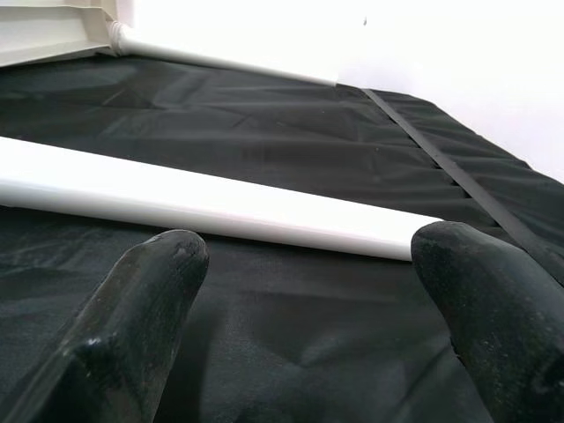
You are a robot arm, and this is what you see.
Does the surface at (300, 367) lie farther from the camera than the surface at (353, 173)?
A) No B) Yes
A
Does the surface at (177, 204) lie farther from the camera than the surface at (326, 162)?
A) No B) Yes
A
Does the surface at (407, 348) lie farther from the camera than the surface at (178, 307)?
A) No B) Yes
B
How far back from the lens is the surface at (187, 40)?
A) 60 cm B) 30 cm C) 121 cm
A
